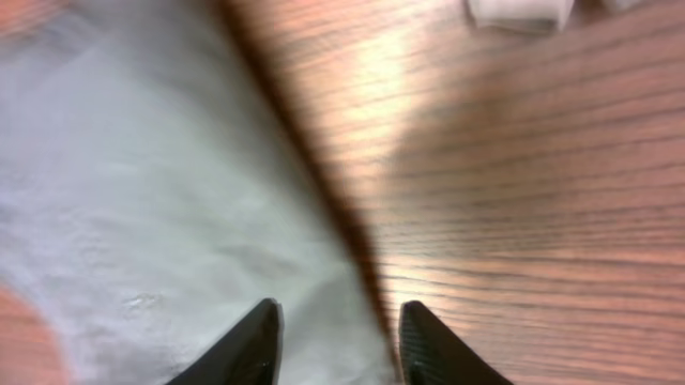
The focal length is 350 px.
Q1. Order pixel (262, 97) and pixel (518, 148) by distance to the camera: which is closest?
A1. pixel (518, 148)

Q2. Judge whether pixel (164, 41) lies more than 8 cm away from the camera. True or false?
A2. True

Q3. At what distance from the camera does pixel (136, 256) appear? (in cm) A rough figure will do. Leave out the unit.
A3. 26

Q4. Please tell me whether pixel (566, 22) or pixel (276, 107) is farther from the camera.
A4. pixel (276, 107)

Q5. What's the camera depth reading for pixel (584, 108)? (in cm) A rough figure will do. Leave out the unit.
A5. 15

